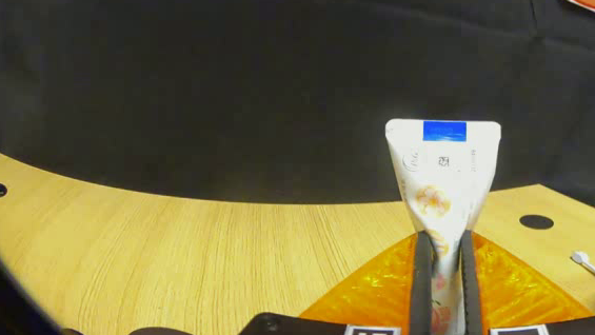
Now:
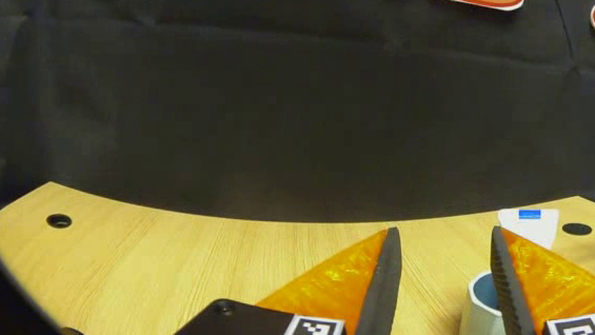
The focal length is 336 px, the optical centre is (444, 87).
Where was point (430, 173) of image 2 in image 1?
[365, 150]
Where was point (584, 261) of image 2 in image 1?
[541, 260]
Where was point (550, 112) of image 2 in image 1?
[508, 86]
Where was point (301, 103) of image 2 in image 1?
[219, 62]
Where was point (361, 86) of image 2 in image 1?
[285, 44]
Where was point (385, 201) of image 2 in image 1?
[317, 181]
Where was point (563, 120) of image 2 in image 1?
[523, 96]
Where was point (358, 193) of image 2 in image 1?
[284, 170]
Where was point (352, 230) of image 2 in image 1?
[279, 211]
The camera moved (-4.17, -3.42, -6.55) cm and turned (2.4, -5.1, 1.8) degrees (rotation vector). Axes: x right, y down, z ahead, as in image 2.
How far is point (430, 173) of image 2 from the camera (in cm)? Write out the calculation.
In image 1: (365, 150)
Lens distortion: too large to triangulate
Estimated depth ≈ 50.9 cm
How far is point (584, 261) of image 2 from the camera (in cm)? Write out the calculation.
In image 1: (541, 260)
Lens distortion: too large to triangulate
Estimated depth ≈ 39.1 cm
